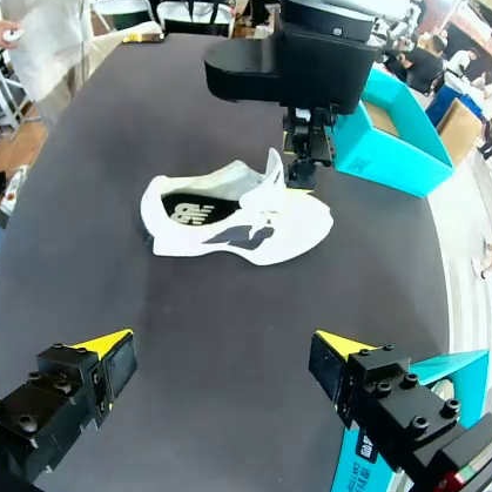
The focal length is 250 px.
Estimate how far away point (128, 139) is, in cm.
43.5
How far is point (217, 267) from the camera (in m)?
0.37
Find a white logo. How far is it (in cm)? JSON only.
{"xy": [188, 214], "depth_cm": 35.0}
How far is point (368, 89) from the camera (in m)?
0.57
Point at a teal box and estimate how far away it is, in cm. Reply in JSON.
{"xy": [412, 162], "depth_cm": 39.3}
